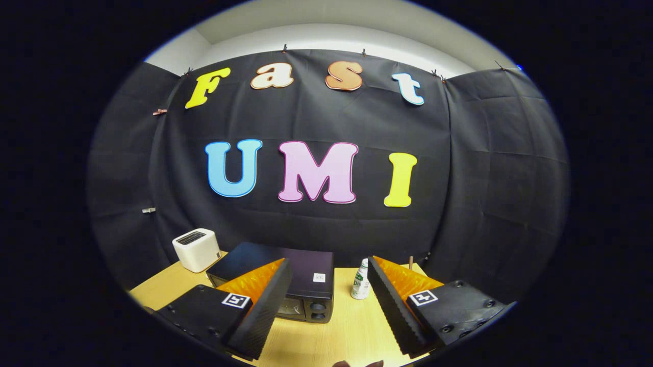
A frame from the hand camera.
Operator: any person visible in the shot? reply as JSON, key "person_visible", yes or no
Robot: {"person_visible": "no"}
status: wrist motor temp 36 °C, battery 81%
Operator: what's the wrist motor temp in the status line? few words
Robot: 36 °C
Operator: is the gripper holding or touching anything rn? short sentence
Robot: No, the gripper is open with nothing between its fingers.
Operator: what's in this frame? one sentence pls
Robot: A fisheye view of a wooden table with a black oven-like appliance, a white appliance and a small bottle, in front of a black curtain with colorful letters on it and two gripper fingers in the foreground.
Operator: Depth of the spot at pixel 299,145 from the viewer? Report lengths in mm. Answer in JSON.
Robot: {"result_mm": 724}
